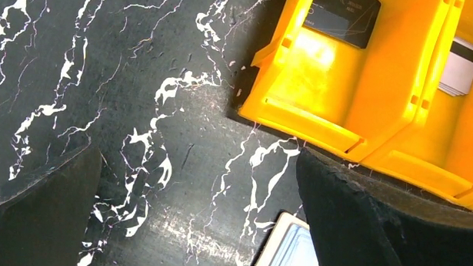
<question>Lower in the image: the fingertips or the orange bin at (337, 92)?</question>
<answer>In the image, the fingertips appear lower than the orange bin at (337, 92).</answer>
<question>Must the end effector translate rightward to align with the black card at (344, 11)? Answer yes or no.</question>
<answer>yes</answer>
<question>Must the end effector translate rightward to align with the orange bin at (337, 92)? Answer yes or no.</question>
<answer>yes</answer>
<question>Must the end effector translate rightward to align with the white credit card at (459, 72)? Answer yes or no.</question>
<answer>yes</answer>
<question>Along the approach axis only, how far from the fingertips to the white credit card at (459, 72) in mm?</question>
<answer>The white credit card at (459, 72): 175 mm.</answer>
